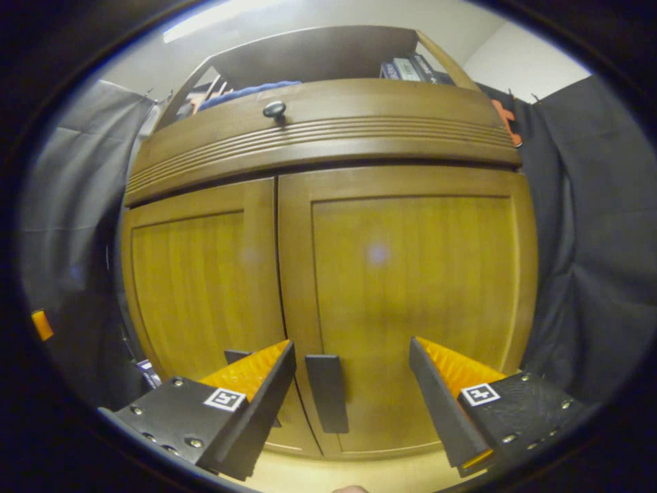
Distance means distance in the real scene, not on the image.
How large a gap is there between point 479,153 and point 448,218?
9.0cm

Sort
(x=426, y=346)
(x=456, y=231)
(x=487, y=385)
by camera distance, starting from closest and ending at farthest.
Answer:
(x=487, y=385)
(x=426, y=346)
(x=456, y=231)

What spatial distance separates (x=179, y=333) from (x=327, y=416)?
0.205m

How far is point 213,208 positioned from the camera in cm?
19.7

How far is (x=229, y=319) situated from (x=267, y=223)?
0.385 ft

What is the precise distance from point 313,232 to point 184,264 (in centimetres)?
15.4

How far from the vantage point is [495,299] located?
6.18 inches

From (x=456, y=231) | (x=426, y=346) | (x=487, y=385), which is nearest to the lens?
(x=487, y=385)

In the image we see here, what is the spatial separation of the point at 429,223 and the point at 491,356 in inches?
7.04

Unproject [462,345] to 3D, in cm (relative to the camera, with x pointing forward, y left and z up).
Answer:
(16.2, -12.8, -11.0)

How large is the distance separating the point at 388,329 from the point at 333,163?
177mm

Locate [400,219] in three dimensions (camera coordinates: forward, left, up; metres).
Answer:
(0.173, -0.060, 0.026)

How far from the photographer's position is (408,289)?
0.172 m

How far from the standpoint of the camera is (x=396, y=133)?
0.173 metres

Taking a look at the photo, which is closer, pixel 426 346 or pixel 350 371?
pixel 426 346

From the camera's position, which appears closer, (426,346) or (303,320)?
(426,346)

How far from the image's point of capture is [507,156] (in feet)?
0.500

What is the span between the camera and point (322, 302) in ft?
0.598

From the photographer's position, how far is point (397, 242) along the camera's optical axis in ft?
0.569

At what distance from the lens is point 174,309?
20.5 centimetres

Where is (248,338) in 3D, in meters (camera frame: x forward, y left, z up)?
(0.192, 0.084, -0.104)

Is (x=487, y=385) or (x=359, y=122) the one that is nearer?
(x=487, y=385)

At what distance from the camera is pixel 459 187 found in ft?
0.538
